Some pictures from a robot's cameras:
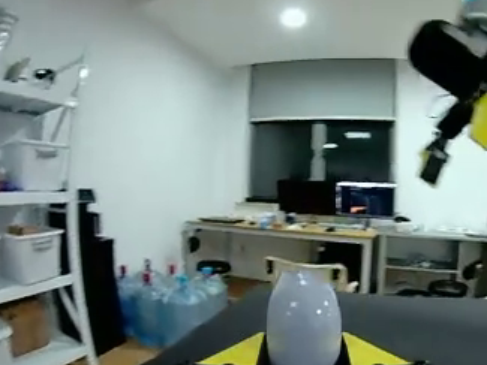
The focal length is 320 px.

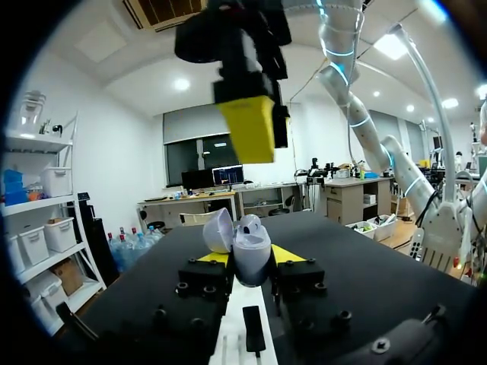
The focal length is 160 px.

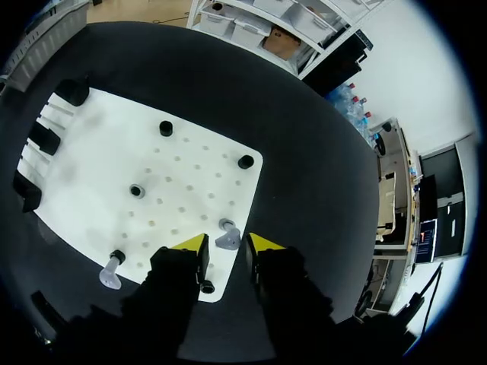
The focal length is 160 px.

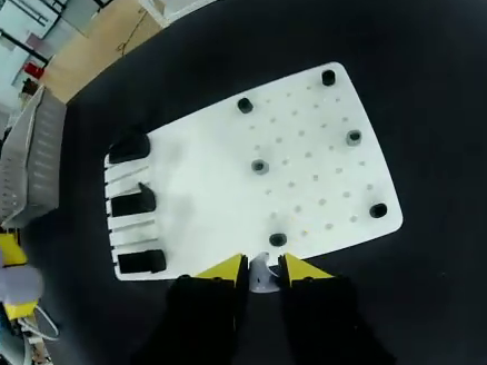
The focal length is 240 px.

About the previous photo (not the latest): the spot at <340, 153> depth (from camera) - 23 centimetres
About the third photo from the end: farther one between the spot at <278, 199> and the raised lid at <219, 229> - the spot at <278, 199>
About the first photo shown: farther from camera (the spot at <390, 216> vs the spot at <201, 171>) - the spot at <201, 171>
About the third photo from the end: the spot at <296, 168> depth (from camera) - 287 centimetres
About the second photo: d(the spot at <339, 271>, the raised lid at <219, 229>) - 29 centimetres
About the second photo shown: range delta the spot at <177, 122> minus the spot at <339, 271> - 256 centimetres
